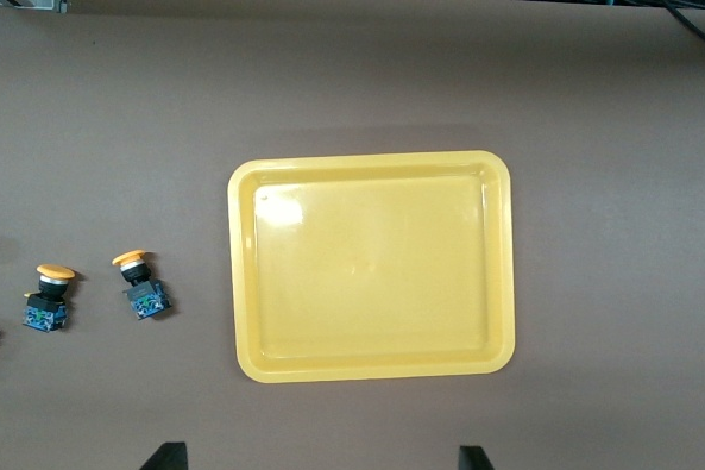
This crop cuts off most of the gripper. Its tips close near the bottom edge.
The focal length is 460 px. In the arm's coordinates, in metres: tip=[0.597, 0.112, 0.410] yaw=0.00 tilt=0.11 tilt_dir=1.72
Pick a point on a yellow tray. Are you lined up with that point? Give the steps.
Yellow tray: pixel (367, 268)
Going straight down, the gripper lands at: (352, 331)
Error right in the image ≈ 0.020 m
Error up in the image ≈ 0.078 m
Image right, in the arm's axes = (cos(yaw), sin(yaw)) = (cos(0.00), sin(0.00)) = (1.000, 0.000)
Image up, in the arm's axes = (-sin(yaw), cos(yaw)) = (0.000, 1.000)
Move = error right × image right + error up × image up = 0.020 × (1.000, 0.000) + 0.078 × (0.000, 1.000) = (0.020, 0.078) m
New position = tip + move = (0.597, 0.112) + (0.020, 0.078) = (0.617, 0.190) m
Distance to move = √(0.020² + 0.078²) = 0.081 m
Lined up (within 0.02 m)? 0.081 ≥ 0.02, so no
